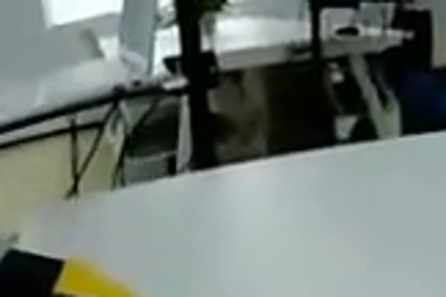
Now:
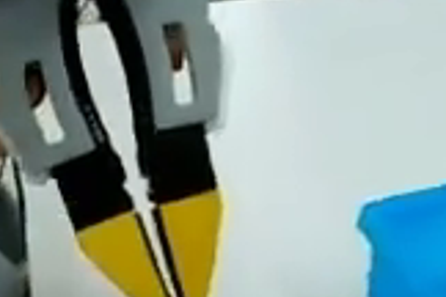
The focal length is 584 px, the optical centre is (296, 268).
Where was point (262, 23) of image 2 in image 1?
[272, 190]
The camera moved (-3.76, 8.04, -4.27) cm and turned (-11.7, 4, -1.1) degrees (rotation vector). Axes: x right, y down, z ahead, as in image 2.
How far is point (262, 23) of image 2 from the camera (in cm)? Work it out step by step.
Match in image 1: (272, 190)
Lens distortion: too large to triangulate
Depth by eye ≈ 62.1 cm
